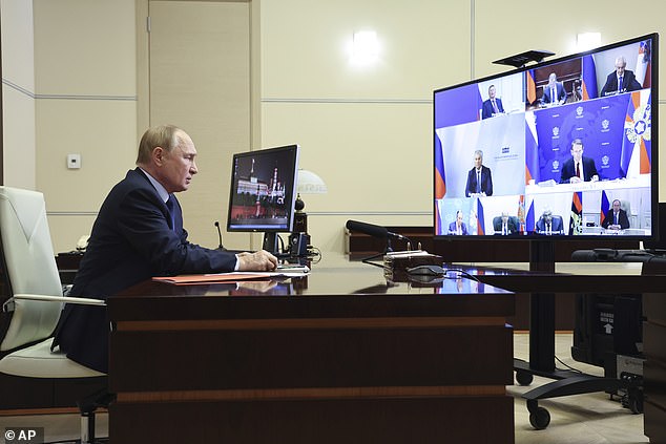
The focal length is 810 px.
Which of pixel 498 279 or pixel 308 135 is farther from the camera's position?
pixel 308 135

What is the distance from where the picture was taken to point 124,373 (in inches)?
61.0

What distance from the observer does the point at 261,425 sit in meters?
1.57

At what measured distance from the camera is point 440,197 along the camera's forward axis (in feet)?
10.9

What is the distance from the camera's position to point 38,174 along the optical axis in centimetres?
587

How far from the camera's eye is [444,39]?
20.1ft

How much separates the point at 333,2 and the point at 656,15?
2.50m

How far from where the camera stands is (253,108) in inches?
238

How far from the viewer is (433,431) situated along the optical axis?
1.59 meters

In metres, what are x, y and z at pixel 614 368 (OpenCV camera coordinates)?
(1.37, 0.72, 3.94)

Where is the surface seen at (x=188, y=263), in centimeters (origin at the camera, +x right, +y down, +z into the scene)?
(-41, 12, 228)

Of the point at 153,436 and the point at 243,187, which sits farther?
the point at 243,187

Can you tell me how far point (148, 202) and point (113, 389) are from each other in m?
1.01

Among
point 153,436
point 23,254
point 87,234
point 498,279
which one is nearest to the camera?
point 153,436

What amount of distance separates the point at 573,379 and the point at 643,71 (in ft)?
4.73

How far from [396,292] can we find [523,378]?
263cm

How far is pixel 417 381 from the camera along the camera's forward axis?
1606mm

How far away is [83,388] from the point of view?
146 inches

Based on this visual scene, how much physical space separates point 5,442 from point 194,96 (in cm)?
347

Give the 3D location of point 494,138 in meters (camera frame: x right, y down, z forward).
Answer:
(0.60, -0.31, 3.02)

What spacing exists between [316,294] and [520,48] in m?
4.97

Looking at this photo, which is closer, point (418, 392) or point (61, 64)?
point (418, 392)

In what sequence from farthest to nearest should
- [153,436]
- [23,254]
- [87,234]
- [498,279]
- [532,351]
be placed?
[87,234] → [532,351] → [23,254] → [498,279] → [153,436]
